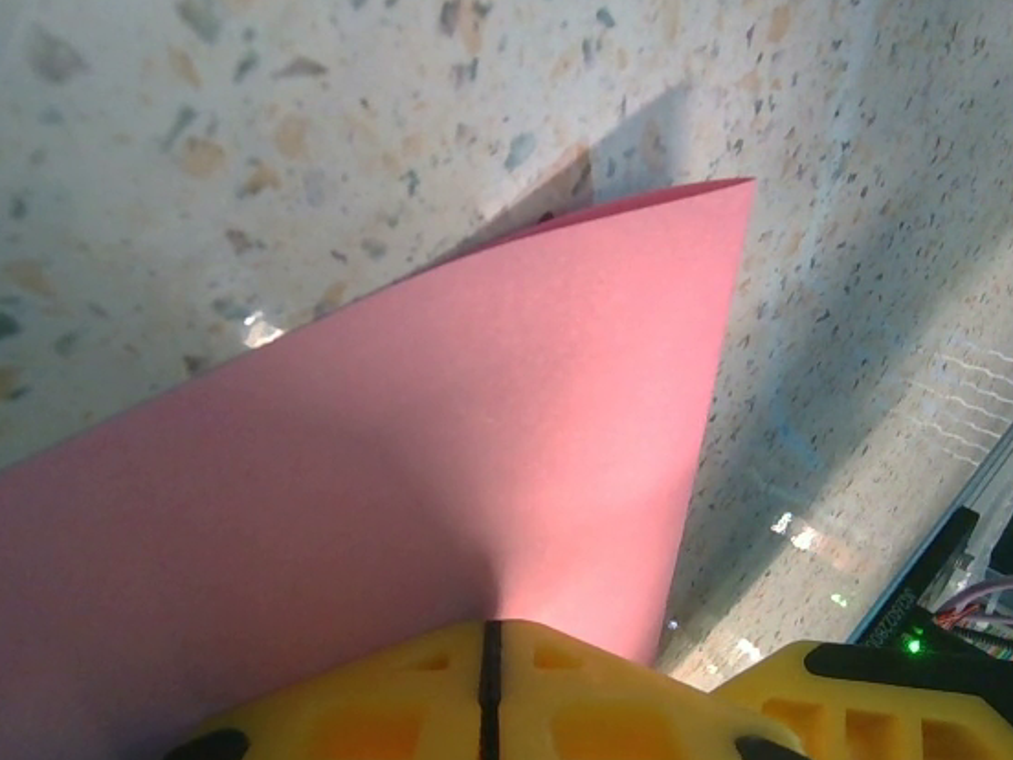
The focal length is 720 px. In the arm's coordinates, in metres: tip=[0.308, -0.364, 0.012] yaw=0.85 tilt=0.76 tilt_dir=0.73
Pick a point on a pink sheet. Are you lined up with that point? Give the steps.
Pink sheet: at (472, 445)
Spot straight below the gripper: (482, 650)
Offset right in the image ≈ -0.003 m
Offset up in the image ≈ 0.036 m
Image right, in the arm's axes = (cos(yaw), sin(yaw)) = (cos(0.85), sin(0.85)) = (0.660, 0.751)
Image up, in the arm's axes = (-sin(yaw), cos(yaw)) = (-0.751, 0.660)
Move = offset right * image right + offset up * image up = -0.003 * (0.660, 0.751) + 0.036 * (-0.751, 0.660) = (-0.029, 0.022) m
New position = tip + move = (0.308, -0.364) + (-0.029, 0.022) = (0.279, -0.342) m
Length of the move = sqrt((-0.029)^2 + 0.022^2) = 0.036 m
Lined up (within 0.02 m)? 0.036 >= 0.02, so no
